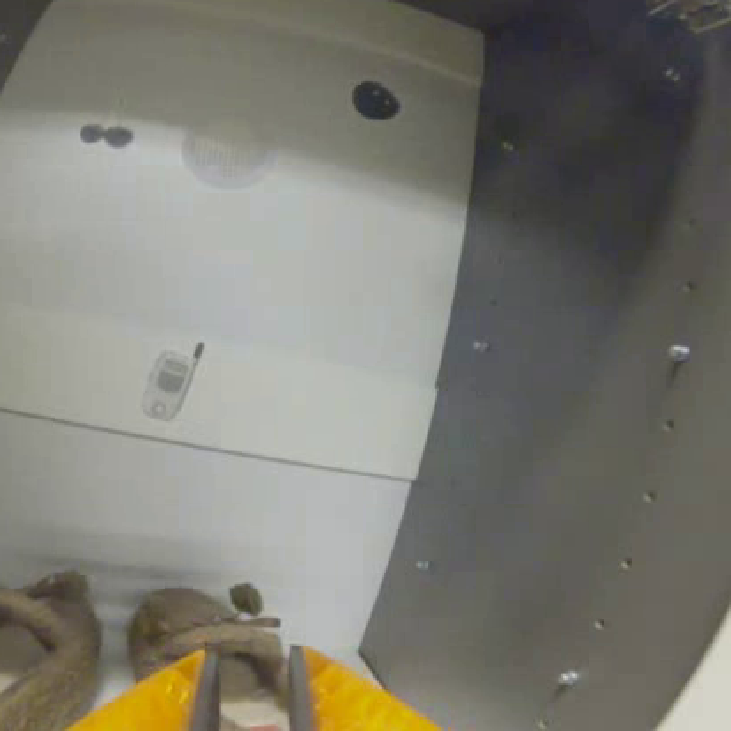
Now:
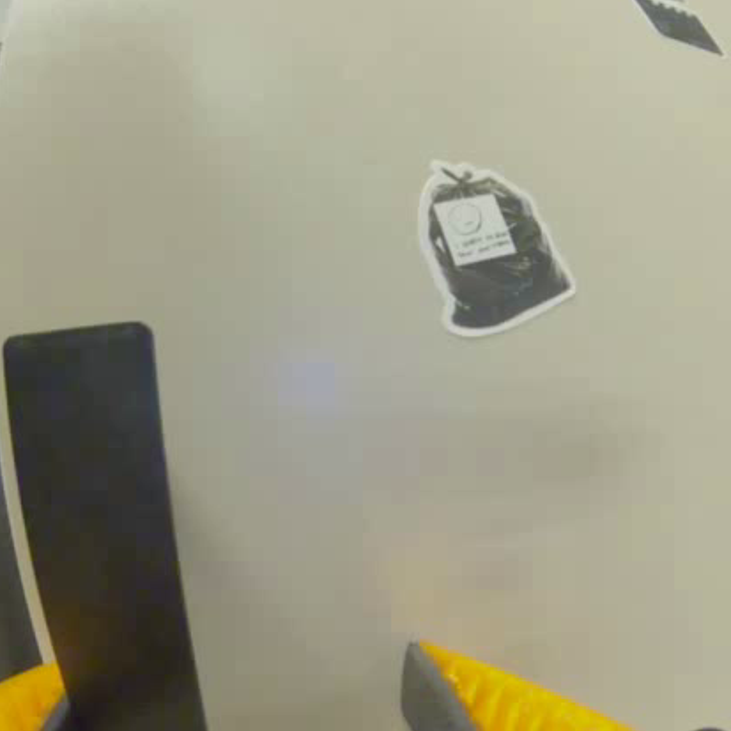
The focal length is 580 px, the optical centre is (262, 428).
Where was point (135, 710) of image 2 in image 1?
moved
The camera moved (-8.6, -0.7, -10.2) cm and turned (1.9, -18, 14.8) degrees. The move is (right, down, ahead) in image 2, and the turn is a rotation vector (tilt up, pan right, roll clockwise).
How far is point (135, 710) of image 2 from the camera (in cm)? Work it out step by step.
Match in image 1: it moved, so can't triangulate
Depth ~ 10.7 cm
